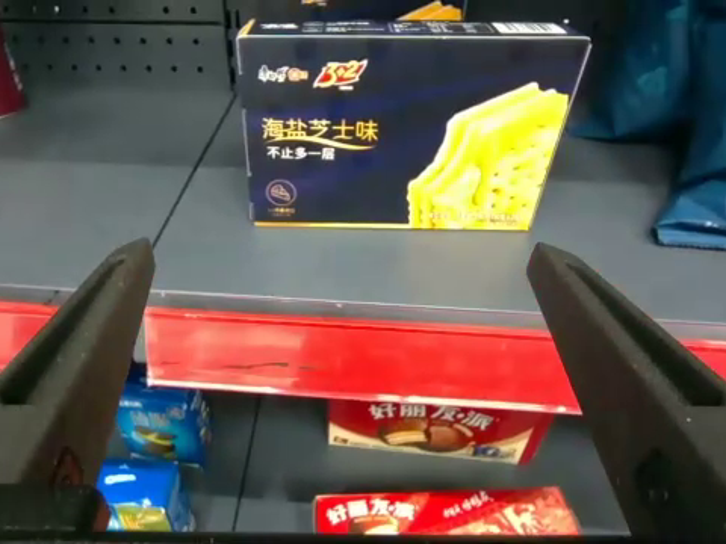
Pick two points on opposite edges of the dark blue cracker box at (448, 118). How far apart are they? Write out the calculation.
Actual size ~ 17.2 cm
Endpoints: (242, 114), (566, 121)
Apparent size = sqrt((566 - 242)**2 + (121 - 114)**2) = 324 px
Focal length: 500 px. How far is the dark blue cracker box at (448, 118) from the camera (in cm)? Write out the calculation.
Depth = focal length * actual size / apparent size = 500 * 17.2 / 324 = 26.5 cm
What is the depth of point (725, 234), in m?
0.281
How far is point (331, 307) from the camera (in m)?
0.256
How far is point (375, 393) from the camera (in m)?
0.254
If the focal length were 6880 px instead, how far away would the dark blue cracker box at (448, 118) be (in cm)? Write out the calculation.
Depth = focal length * actual size / apparent size = 6880 * 17.2 / 324 = 365.2 cm
